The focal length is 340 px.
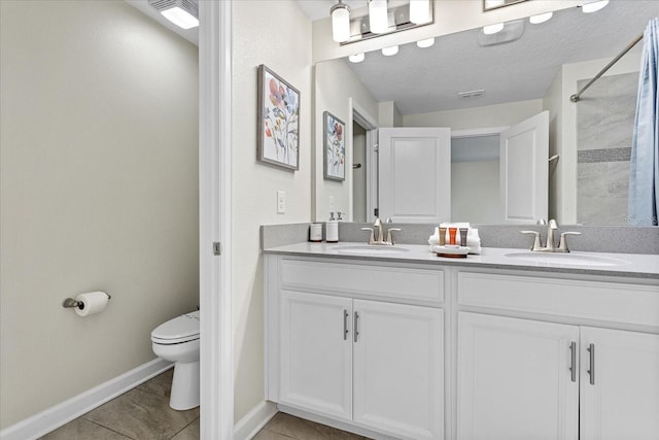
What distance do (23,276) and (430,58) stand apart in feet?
7.58

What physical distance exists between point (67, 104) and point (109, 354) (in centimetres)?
139

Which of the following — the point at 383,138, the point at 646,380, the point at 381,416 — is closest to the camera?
the point at 646,380

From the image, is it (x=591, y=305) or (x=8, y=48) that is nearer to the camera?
(x=591, y=305)

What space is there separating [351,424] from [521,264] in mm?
991

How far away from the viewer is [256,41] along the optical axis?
1.60 meters

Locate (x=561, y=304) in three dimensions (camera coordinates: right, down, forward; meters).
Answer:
(0.77, 0.28, 1.11)

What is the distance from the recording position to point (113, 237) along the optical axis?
1.97 m

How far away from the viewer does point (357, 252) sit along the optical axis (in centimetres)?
158

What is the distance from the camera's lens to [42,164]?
1.64 metres

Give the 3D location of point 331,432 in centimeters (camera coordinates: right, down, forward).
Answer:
(1, 100, 157)

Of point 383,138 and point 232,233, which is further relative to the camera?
point 383,138

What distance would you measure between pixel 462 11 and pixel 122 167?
2104mm

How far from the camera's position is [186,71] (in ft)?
7.98

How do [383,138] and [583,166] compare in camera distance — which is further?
[383,138]

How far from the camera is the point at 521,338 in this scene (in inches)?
46.1

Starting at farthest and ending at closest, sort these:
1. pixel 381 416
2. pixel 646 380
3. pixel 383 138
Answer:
pixel 383 138 → pixel 381 416 → pixel 646 380

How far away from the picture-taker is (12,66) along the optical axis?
4.98ft

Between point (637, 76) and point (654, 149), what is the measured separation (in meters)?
0.33

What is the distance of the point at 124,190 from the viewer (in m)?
2.03

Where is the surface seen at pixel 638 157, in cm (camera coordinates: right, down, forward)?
(133, -27, 144)

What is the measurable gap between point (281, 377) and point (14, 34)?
2.00m

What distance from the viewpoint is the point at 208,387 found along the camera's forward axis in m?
1.39
